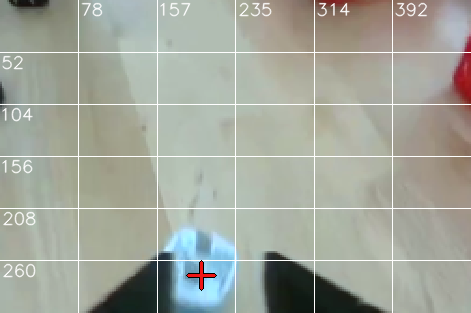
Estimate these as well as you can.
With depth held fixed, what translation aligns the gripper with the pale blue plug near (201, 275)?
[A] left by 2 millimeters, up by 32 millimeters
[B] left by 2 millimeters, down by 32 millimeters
[B] left by 2 millimeters, down by 32 millimeters
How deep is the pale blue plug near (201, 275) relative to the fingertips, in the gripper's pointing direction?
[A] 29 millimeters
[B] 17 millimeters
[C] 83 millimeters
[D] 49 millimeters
[D] 49 millimeters
